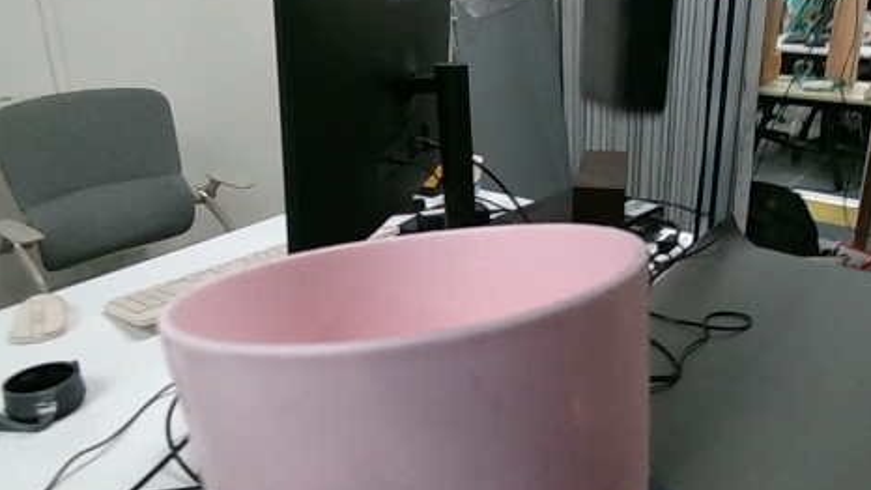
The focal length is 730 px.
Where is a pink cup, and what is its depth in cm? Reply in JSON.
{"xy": [419, 416], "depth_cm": 8.2}
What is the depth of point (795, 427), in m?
0.727
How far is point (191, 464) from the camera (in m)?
0.687
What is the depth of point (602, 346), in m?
0.093
